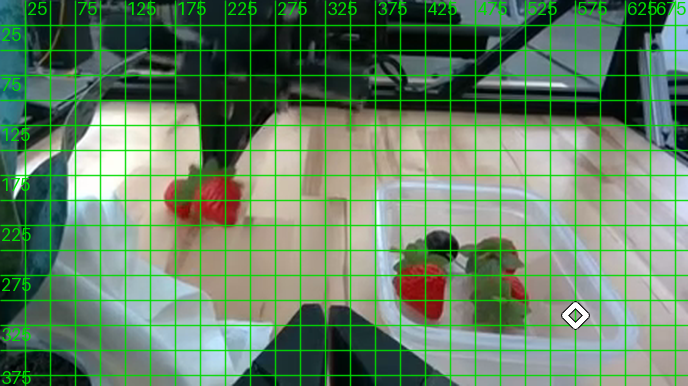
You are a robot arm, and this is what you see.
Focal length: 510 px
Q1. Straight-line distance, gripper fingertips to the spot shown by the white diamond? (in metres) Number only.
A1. 0.256

